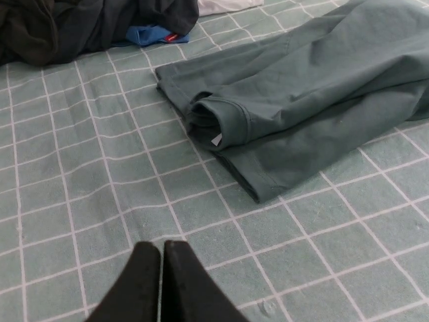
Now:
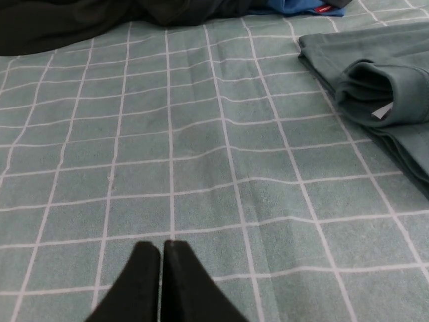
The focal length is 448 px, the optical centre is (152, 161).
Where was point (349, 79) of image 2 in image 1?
[193, 112]
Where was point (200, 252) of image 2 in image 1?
[103, 279]
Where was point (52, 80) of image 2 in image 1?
out of view
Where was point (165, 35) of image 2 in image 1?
[42, 76]
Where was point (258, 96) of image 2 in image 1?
[129, 130]
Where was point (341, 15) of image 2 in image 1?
[186, 41]
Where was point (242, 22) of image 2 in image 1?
[107, 55]
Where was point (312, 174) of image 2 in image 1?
[176, 195]
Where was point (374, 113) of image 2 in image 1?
[212, 141]
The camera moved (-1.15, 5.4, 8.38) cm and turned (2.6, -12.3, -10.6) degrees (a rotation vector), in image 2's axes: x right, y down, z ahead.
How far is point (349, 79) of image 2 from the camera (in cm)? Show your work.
Same point in image 1: (193, 112)
Lens distortion: small
With the camera's turn undone = (193, 112) rotated by (-2.6, 12.3, 10.6) degrees = (300, 149)
Disparity in y = 149 - 79 = 70 px
Pixels from centre = 149 - 161 = -12 px
Depth = (focal length * move down - pixels from centre * move ahead) / disparity = (448 * 5.4 - (-12) * 8.38) / 70 = (2419.2 - (-100.56)) / 70 = 2519.76 / 70 = 36.0 cm
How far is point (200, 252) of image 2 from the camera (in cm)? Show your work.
Same point in image 1: (103, 279)
Lens distortion: small
With the camera's turn undone = (103, 279) rotated by (-2.6, 12.3, 10.6) degrees = (176, 298)
Disparity in y = 298 - 252 = 46 px
Pixels from centre = 298 - 161 = 137 px
Depth = (focal length * move down - pixels from centre * move ahead) / disparity = (448 * 5.4 - 137 * 8.38) / 46 = (2419.2 - 1148.06) / 46 = 1271.14 / 46 = 27.6 cm
